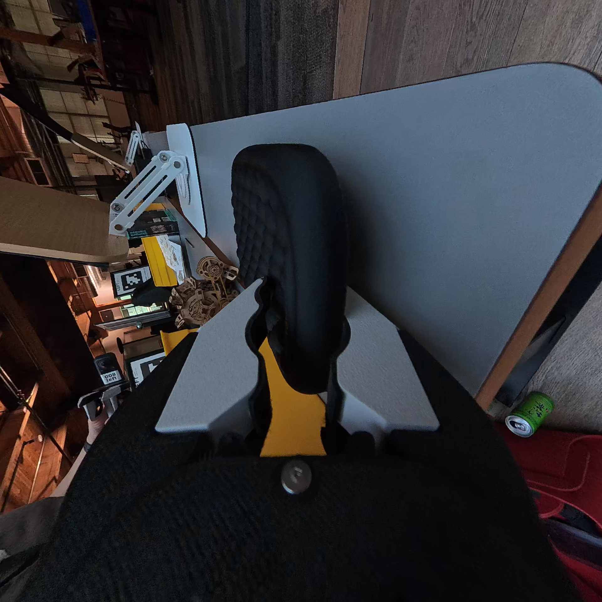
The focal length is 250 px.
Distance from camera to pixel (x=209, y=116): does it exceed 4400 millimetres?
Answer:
no
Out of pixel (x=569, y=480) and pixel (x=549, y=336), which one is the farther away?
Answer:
pixel (x=549, y=336)
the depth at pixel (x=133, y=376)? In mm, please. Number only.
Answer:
1323
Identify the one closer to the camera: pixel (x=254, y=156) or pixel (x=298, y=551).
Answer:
pixel (x=298, y=551)
